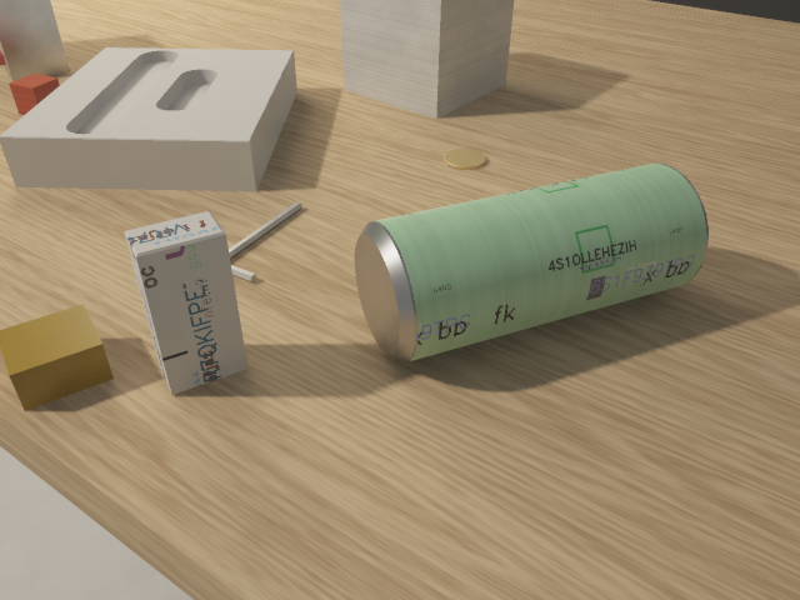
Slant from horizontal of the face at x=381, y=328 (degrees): 90 deg
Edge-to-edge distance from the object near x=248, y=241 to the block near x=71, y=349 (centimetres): 6cm
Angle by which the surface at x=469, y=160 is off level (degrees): 1 deg
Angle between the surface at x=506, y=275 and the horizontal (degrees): 61 deg
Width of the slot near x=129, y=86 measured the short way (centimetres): 3cm
